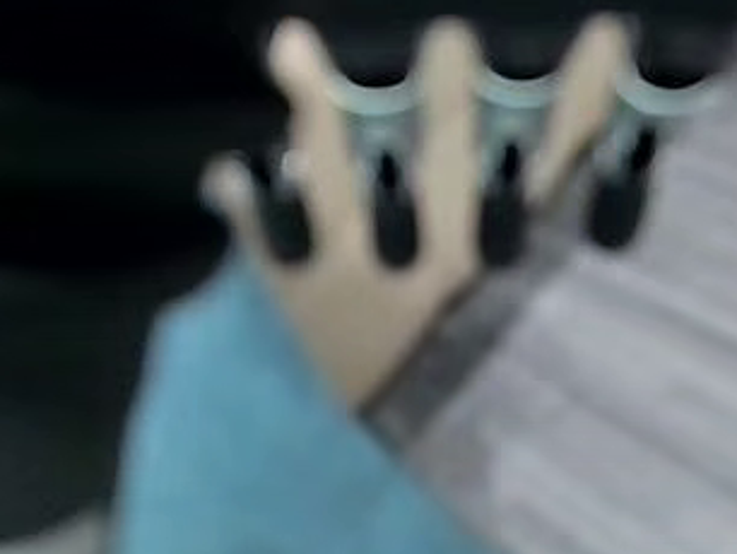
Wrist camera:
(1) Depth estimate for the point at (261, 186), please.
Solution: 13.9 centimetres
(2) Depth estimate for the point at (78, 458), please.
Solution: 8.2 centimetres
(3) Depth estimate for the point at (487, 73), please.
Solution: 13.9 centimetres
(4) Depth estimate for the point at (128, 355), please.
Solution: 7.8 centimetres
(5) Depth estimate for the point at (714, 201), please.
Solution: 62.7 centimetres
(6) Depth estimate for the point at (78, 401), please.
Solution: 7.7 centimetres
